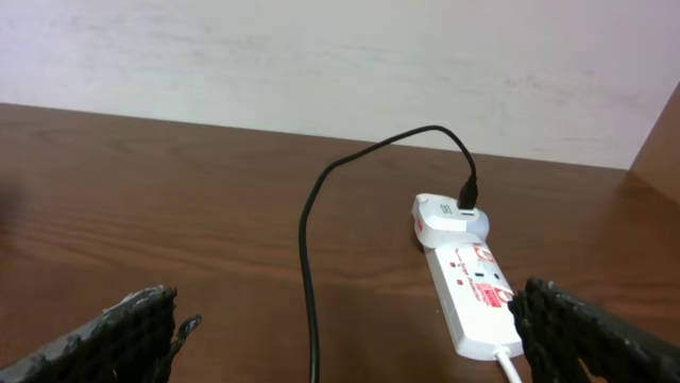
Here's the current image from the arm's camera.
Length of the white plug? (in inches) 6.4 inches end to end.
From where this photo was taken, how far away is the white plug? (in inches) 13.5 inches from the camera.
